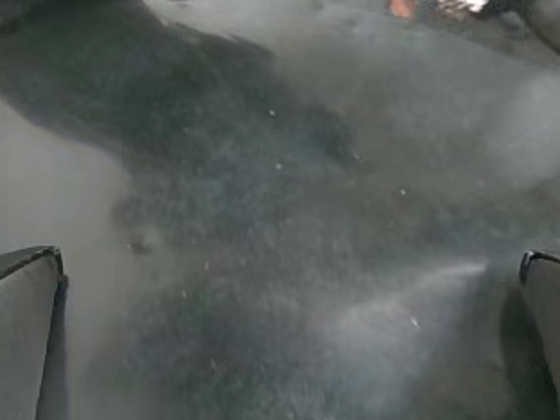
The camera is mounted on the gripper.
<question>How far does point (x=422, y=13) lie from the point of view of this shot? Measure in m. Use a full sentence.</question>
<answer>In this image, the depth of point (x=422, y=13) is roughly 0.15 metres.</answer>
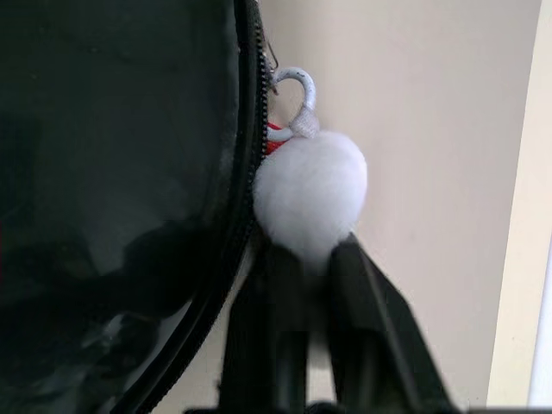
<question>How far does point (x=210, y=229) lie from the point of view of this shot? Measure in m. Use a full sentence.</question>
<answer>In this image, the depth of point (x=210, y=229) is roughly 0.09 metres.</answer>
